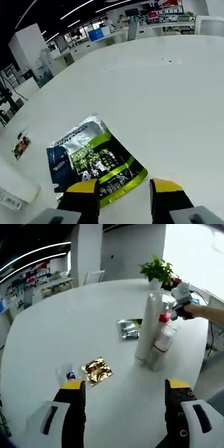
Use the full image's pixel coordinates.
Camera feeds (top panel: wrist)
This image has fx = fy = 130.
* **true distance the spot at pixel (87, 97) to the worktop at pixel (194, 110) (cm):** 24
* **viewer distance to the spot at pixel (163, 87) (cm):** 23
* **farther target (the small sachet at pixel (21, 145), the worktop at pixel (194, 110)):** small sachet
